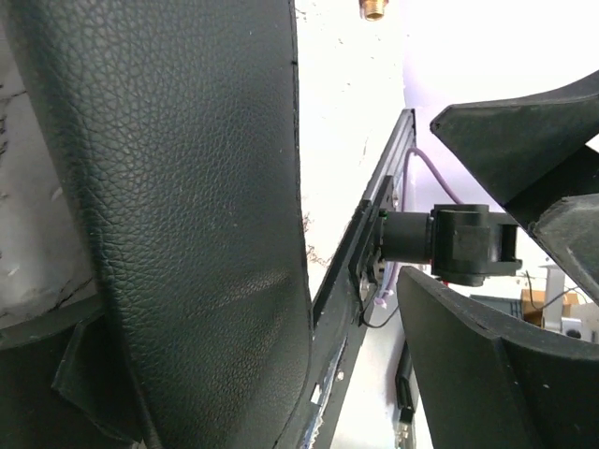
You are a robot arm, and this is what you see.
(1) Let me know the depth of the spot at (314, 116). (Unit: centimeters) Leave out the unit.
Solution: 27.8
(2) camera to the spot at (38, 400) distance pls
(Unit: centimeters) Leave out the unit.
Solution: 6.8
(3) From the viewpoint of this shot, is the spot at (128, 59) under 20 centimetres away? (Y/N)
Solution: Y
